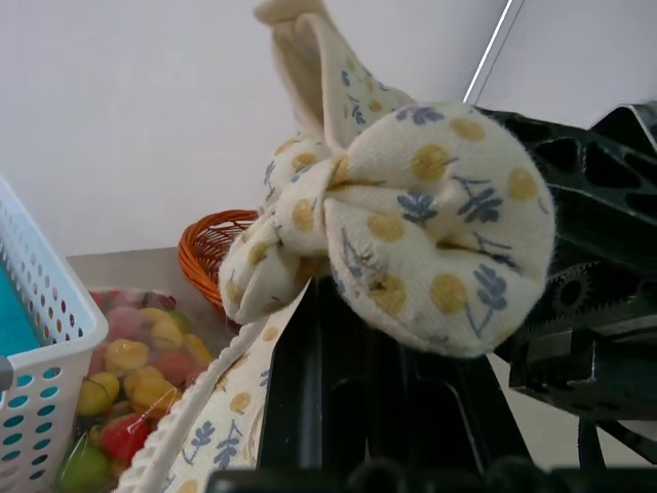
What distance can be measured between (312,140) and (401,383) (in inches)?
1.79

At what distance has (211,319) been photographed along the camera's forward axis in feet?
1.541

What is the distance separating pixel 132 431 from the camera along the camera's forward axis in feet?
0.927

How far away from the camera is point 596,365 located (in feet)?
0.265

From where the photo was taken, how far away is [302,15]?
0.075 m

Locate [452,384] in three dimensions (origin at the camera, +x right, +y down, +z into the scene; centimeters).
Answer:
(1.9, 2.1, 6.0)

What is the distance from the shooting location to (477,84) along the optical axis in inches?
34.55

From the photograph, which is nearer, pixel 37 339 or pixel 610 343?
pixel 610 343

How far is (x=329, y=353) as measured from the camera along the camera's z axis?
62 mm

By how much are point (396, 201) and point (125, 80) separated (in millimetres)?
544

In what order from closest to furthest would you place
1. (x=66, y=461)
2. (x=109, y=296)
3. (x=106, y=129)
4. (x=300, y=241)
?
(x=300, y=241) < (x=66, y=461) < (x=109, y=296) < (x=106, y=129)

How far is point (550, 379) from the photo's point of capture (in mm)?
91

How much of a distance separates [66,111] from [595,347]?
57.2cm

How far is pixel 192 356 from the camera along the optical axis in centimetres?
36.2

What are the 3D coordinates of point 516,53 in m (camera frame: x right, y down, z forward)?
(0.384, -0.394, 0.810)

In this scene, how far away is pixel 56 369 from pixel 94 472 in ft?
0.364

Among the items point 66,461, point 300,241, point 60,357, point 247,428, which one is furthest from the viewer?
point 66,461

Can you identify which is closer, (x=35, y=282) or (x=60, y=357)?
(x=60, y=357)

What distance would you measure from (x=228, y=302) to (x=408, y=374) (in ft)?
0.101

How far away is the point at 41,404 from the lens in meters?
0.220

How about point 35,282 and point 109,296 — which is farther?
point 109,296

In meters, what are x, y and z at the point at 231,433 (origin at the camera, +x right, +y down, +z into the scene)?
(-0.022, 0.042, 0.091)

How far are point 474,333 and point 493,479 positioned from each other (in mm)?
18
